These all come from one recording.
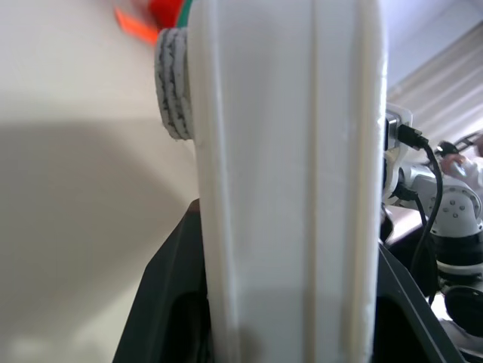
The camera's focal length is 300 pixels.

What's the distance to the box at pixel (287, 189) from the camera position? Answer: Approx. 5.7 cm.
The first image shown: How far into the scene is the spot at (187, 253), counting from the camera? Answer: Approx. 6.8 cm.
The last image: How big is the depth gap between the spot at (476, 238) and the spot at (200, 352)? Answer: Approx. 26.0 cm.
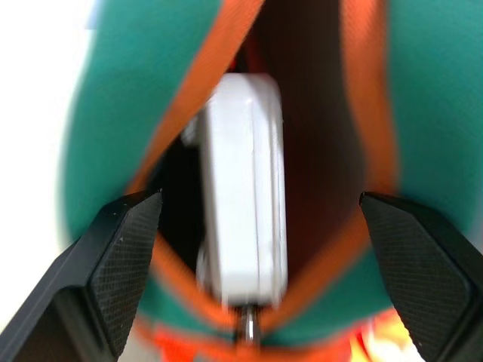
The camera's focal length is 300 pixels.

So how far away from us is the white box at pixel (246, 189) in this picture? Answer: Approx. 9.5 cm.
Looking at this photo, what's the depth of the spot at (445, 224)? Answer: Approx. 7.1 cm.
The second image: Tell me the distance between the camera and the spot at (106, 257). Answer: Approx. 6.2 cm.
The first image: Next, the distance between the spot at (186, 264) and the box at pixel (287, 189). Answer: Approx. 2.8 cm.
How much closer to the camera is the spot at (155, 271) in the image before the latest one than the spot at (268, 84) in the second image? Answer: 2.5 cm.
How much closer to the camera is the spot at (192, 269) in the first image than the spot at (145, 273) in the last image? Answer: 2.1 cm.
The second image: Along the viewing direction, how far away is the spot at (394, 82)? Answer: Approx. 7.5 cm.
